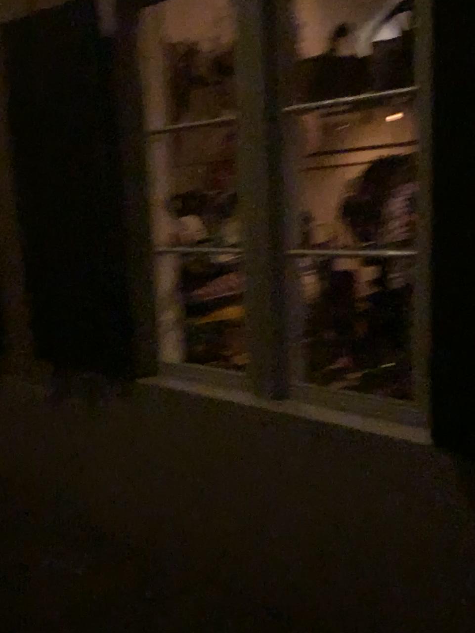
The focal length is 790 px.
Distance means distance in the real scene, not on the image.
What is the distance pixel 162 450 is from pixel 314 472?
31.5 inches

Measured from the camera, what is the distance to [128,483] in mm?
3443

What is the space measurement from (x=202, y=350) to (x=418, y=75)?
1.60 metres

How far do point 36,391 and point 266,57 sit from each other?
2.18 meters

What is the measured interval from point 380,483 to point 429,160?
100 cm

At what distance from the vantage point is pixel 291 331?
276cm

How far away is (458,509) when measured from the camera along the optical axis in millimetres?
2285

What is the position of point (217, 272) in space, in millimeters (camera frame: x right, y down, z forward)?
(-84, -190, 3403)

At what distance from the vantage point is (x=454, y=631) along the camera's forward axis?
2349 mm

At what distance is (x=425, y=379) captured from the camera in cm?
227

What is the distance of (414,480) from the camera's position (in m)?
2.39

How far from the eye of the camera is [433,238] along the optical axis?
7.19ft

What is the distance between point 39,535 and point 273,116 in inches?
87.9

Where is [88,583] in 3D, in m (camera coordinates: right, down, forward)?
(-0.60, 1.08, 3.17)

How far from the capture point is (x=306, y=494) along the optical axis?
2.71 m

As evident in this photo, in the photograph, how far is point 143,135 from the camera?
3158 mm

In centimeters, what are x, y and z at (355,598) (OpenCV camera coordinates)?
(39, 94, 262)
